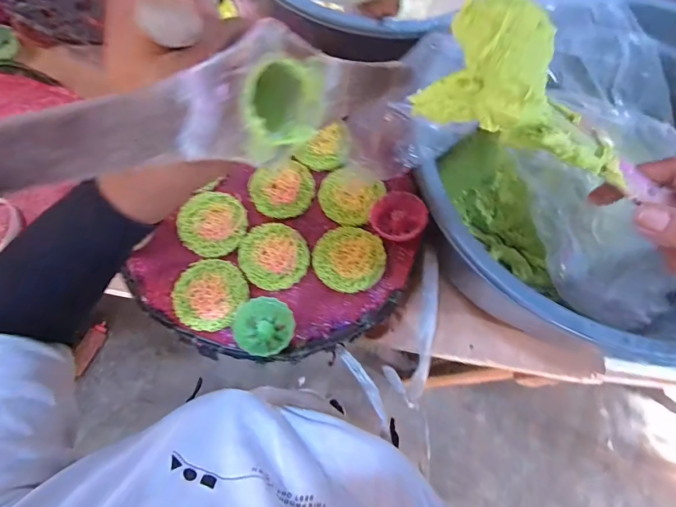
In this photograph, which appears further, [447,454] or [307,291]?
[447,454]

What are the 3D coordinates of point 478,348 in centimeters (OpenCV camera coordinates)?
(17.4, 11.8, 50.3)

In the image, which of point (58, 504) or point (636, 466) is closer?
point (58, 504)

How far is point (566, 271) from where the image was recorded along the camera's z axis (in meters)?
0.485

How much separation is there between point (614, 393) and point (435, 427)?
61.7 cm

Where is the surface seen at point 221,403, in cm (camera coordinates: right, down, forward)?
(-10.4, 13.2, 33.9)

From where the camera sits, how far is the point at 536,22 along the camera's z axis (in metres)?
0.184

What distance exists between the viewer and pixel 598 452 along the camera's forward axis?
1.318 meters

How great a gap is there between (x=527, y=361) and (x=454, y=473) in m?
0.947

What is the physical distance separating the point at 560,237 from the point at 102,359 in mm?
1429

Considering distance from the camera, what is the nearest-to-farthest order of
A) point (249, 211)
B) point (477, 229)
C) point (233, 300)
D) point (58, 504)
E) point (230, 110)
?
1. point (230, 110)
2. point (58, 504)
3. point (233, 300)
4. point (249, 211)
5. point (477, 229)

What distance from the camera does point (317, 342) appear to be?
419 millimetres

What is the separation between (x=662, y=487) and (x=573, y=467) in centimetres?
27.9

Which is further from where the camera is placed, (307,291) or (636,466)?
(636,466)

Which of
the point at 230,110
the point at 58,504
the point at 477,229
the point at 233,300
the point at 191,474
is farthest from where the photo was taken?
the point at 477,229

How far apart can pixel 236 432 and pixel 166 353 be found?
3.729ft

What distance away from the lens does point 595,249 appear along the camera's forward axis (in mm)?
474

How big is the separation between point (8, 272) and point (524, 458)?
4.807 ft

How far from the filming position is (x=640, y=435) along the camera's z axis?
4.416 ft

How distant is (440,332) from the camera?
0.516m

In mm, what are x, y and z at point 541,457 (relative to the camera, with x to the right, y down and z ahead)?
(644, 651, 1300)

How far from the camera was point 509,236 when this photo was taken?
1.785 ft

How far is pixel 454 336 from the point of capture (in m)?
0.513
